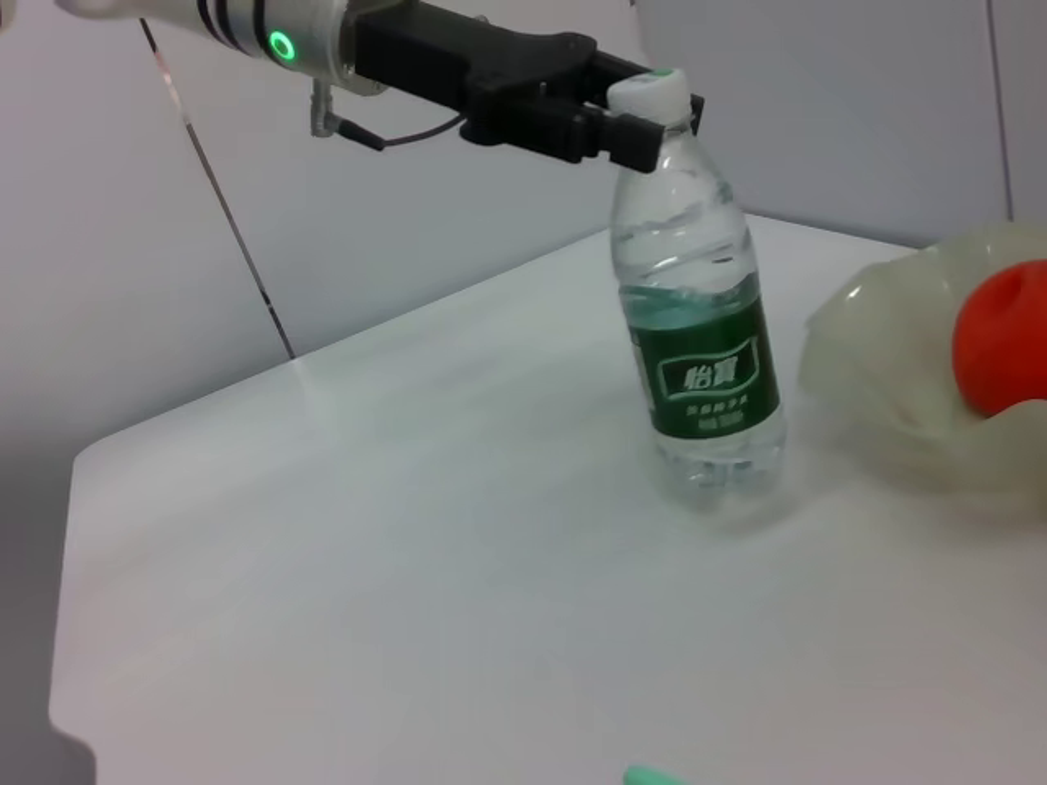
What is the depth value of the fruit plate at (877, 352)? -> Depth: 50.4 cm.
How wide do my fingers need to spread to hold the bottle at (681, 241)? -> Best guess: 6.0 cm.
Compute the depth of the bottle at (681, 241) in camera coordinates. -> The bottle at (681, 241) sits about 42.2 cm away.
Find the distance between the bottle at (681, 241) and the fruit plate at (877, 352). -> About 14.5 cm apart.
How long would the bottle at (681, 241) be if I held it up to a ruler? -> I'd guess 19.4 cm.
